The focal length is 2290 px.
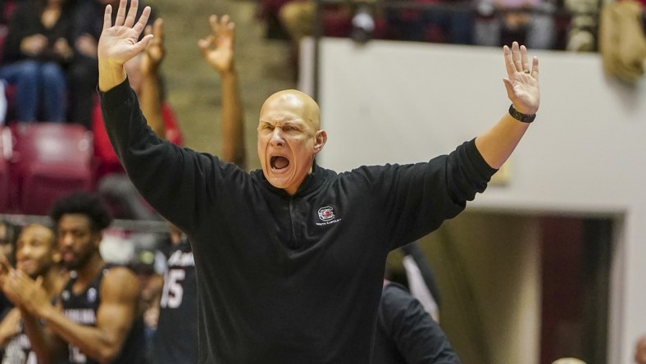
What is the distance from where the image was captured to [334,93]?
51.5 feet

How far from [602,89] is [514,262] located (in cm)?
335

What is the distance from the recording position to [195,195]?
6.98 m

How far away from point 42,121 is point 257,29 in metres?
3.96

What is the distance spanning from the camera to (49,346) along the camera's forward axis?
1041cm

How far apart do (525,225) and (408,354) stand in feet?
32.9

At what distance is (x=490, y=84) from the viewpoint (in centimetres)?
1580

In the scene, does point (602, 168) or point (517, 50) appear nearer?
point (517, 50)

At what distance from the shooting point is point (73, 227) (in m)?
10.9

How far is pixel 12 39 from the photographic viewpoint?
58.9 feet

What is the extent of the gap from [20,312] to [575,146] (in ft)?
21.7

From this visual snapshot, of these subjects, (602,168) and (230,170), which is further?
(602,168)

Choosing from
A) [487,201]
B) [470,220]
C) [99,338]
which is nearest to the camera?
[99,338]

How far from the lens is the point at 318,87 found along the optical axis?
1569cm

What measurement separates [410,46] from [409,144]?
2.23ft

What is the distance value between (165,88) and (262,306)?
10690 mm

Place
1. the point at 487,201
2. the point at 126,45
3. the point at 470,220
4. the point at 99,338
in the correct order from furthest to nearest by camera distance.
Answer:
the point at 470,220 > the point at 487,201 > the point at 99,338 > the point at 126,45

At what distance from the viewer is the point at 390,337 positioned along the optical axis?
8.70 meters

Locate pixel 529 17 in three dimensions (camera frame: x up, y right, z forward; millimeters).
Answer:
(1169, 1472, 16297)

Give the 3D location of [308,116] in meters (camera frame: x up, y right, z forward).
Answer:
(0.20, -0.04, 7.11)

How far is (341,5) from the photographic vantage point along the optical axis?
52.2 feet

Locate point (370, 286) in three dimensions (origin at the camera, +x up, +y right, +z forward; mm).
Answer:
(-320, 147, 7023)

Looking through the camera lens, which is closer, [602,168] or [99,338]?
[99,338]
